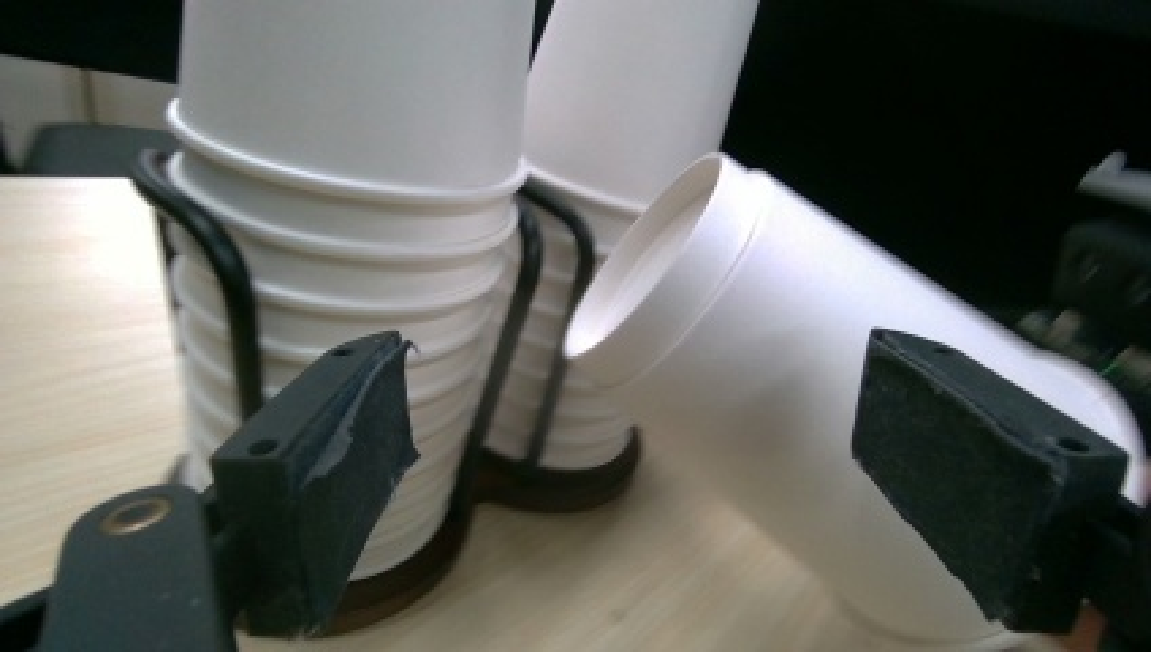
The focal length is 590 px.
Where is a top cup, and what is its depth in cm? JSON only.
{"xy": [354, 96], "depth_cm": 11.9}
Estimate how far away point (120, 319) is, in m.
0.286
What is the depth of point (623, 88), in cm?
19.3
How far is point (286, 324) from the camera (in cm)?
13.6
